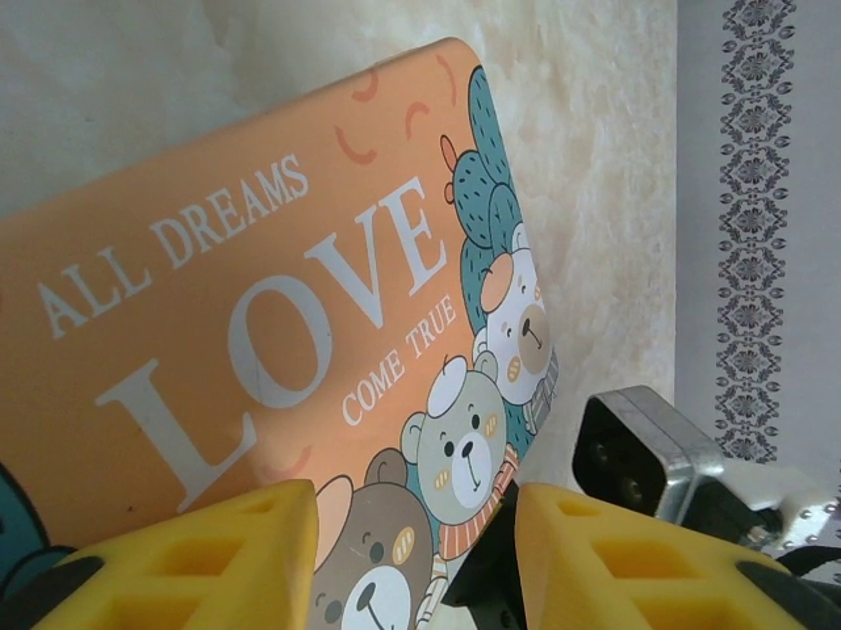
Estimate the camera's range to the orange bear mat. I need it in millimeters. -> It's roughly 106 mm from the lens.
